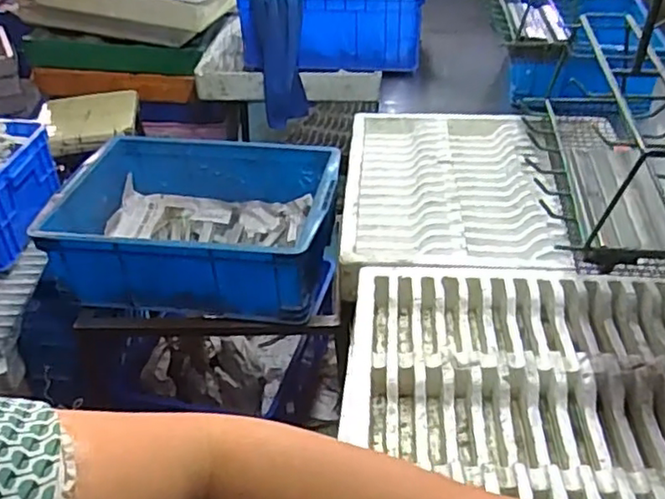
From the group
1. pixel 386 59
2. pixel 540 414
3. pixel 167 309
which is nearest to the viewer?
pixel 540 414

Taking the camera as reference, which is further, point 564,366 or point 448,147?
point 448,147

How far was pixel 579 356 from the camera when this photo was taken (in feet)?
2.617

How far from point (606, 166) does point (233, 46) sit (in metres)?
1.445

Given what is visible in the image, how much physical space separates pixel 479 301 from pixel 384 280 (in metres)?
0.149

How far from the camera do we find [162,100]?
195.2 cm

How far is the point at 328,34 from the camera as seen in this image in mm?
1692

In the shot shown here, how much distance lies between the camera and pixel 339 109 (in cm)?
259.0

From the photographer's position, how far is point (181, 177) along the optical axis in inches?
52.23

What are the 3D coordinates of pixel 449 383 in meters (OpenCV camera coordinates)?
(0.145, 0.166, 0.780)

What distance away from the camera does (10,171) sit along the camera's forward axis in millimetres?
1364

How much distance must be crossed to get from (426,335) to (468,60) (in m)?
1.307

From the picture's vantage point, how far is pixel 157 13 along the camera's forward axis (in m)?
1.789

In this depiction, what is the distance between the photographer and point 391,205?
3.761 ft

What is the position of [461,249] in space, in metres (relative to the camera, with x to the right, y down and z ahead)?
(0.204, 0.001, 0.994)

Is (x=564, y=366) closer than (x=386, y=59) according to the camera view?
Yes

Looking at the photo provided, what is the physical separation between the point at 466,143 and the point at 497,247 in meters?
0.345

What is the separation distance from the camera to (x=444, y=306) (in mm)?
908

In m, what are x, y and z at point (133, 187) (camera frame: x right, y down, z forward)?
(-0.421, -0.130, 1.334)

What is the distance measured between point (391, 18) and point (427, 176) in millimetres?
665

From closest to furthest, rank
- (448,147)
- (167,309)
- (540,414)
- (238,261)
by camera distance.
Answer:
(540,414)
(238,261)
(167,309)
(448,147)

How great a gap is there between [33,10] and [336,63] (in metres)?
0.932
